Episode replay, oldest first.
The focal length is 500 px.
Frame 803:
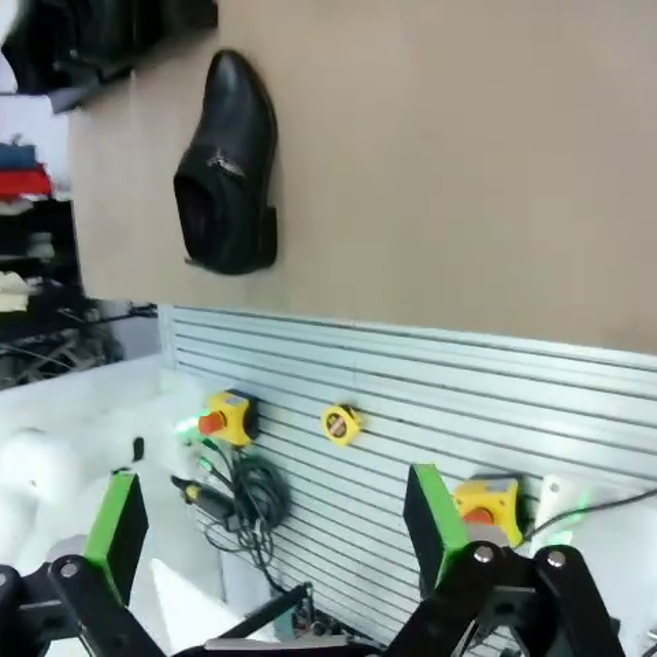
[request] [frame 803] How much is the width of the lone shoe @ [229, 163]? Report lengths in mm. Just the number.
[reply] 104
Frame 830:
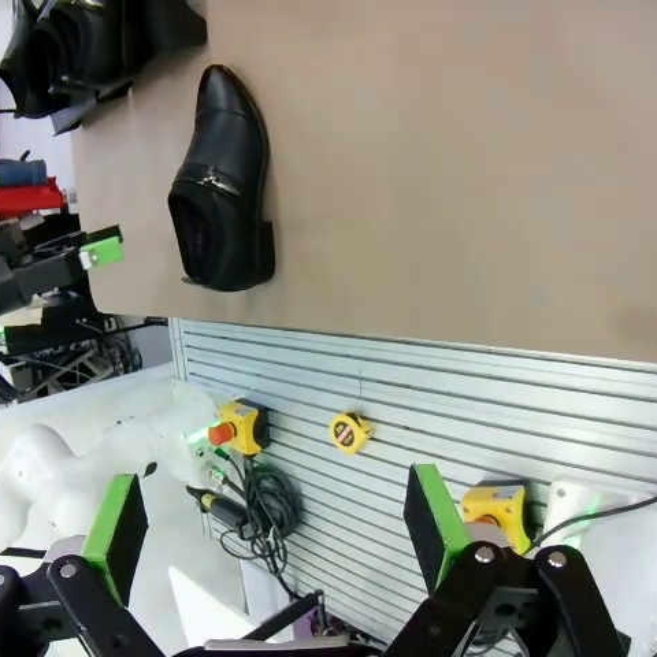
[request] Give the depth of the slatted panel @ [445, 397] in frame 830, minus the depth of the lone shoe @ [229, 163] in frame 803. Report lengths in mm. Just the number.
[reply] 89
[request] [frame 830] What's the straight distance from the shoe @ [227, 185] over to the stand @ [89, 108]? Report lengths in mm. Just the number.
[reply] 406
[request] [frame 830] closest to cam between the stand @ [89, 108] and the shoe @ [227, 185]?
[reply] shoe
